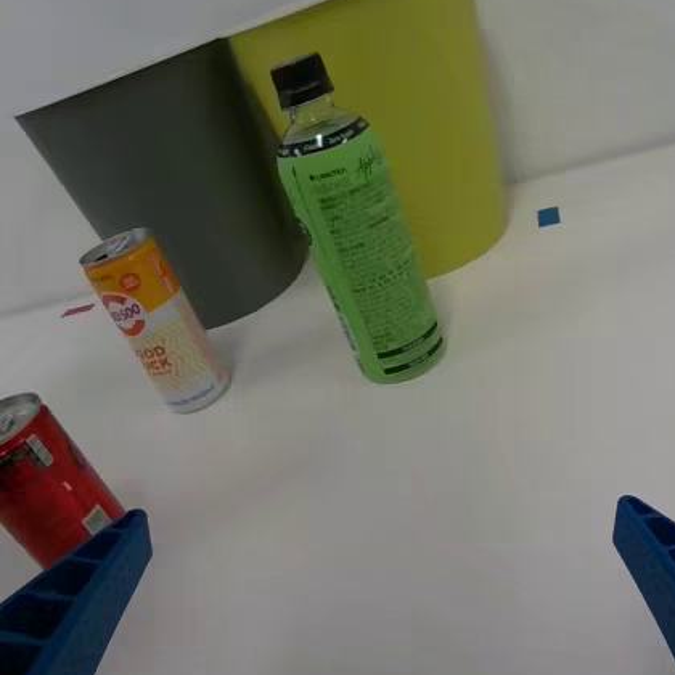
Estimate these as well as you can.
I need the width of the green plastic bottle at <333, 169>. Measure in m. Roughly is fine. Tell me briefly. Close to 0.06 m.
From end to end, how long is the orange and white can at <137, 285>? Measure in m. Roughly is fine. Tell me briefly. Probably 0.14 m.
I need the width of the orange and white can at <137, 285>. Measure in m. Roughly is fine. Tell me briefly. 0.05 m or so.
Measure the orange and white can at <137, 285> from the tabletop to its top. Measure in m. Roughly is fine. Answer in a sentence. It's 0.13 m tall.
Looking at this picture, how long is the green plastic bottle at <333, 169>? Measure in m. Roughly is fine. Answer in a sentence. I'd say 0.21 m.
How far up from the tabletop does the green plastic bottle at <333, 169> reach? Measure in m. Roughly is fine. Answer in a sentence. It's 0.20 m tall.
